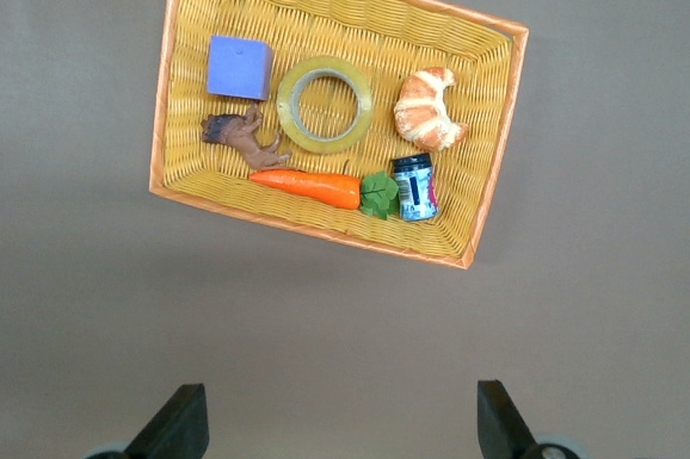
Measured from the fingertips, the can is 41.0 centimeters away.
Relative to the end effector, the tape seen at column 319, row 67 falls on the left.
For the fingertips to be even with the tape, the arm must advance 39.7 centimeters.
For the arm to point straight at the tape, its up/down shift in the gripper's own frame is 19.4 centimeters up.
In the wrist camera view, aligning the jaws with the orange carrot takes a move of 2.9 centimeters left and 5.1 centimeters up.
